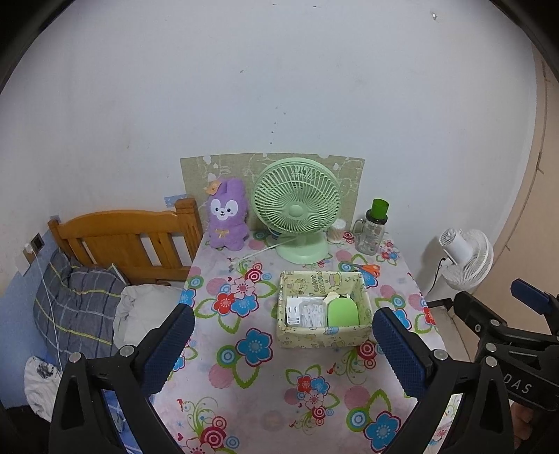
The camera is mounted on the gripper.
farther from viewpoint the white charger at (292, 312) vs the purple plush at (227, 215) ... the purple plush
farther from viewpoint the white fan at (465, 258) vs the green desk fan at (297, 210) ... the white fan
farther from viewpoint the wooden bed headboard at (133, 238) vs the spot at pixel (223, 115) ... the wooden bed headboard at (133, 238)
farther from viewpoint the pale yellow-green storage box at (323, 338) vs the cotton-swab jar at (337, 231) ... the cotton-swab jar
